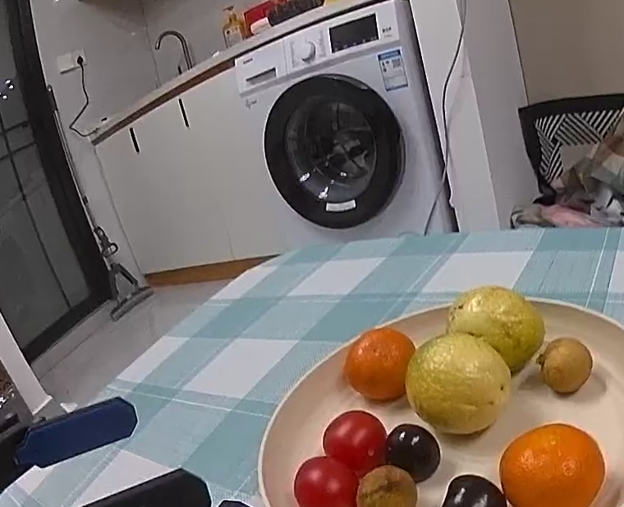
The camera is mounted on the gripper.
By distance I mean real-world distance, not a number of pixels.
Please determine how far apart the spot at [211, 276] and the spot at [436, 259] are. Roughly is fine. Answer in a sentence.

The spot at [436, 259] lies at a distance from the spot at [211, 276] of about 7 ft.

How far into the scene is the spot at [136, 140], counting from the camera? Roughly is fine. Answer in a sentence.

The spot at [136, 140] appears at a camera distance of 8 ft.

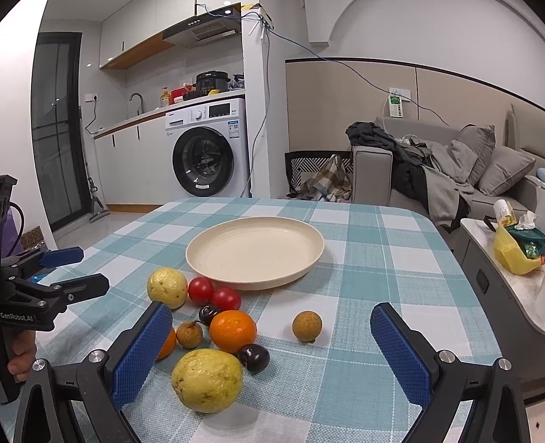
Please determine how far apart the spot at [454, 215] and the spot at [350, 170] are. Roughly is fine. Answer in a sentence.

The spot at [350, 170] lies at a distance from the spot at [454, 215] of about 3 ft.

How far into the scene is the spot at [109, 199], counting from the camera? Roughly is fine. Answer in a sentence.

The spot at [109, 199] appears at a camera distance of 7 ft.

